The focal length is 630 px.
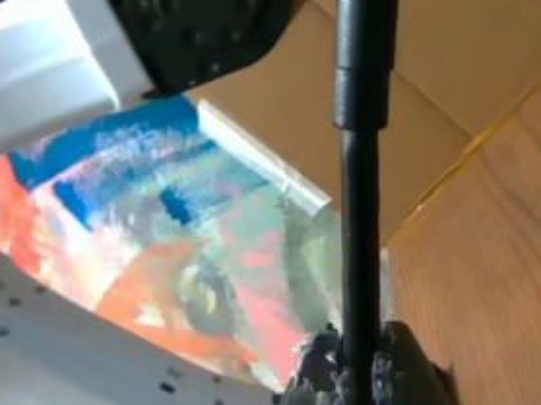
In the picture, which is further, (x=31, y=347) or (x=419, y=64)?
(x=419, y=64)

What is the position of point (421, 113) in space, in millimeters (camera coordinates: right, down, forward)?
(205, -120, 825)

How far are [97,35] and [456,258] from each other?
0.546 m

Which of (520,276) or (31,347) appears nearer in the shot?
(31,347)

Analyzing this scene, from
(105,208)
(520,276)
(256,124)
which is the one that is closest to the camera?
(520,276)

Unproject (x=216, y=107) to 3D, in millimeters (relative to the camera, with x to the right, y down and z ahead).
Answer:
(-72, -132, 876)

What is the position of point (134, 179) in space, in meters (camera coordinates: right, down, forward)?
(-0.196, -0.036, 0.958)

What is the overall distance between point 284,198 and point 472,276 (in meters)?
0.372

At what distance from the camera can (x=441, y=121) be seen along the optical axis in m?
0.825

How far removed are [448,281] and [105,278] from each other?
0.567 metres

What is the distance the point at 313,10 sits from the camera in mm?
801

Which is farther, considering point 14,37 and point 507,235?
point 507,235

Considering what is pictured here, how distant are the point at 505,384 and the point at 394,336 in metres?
0.449

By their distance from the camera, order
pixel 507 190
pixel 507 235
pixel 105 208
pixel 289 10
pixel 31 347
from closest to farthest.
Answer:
pixel 289 10
pixel 31 347
pixel 507 235
pixel 507 190
pixel 105 208

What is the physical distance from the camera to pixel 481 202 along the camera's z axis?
0.720m

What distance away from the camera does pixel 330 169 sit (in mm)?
897

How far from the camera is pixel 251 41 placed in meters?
0.217

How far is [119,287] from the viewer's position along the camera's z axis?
1.027 m

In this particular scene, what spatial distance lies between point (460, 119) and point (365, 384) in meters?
0.788

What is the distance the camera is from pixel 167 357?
359 mm

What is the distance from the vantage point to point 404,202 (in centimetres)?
89.0

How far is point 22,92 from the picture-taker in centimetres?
24.9

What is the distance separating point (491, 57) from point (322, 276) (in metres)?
0.419
